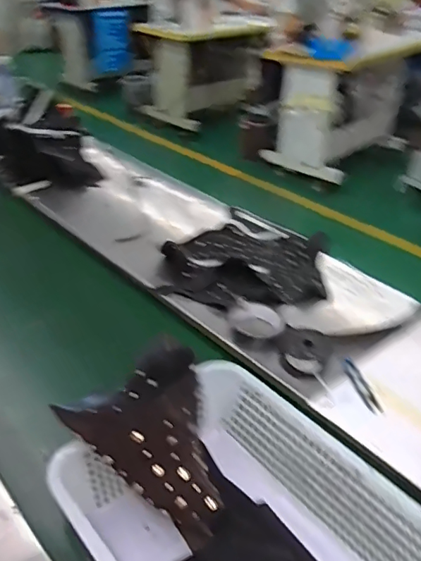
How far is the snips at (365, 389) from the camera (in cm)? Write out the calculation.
Endpoints: (344, 358), (379, 414)
Real size: about 10.4 cm
Size in the image = sqrt((379 - 344)^2 + (414 - 358)^2) = 66 px
Focal length: about 510 px
Distance = focal length * real size / size in the image = 510 * 10.4 / 66 = 80.4 cm
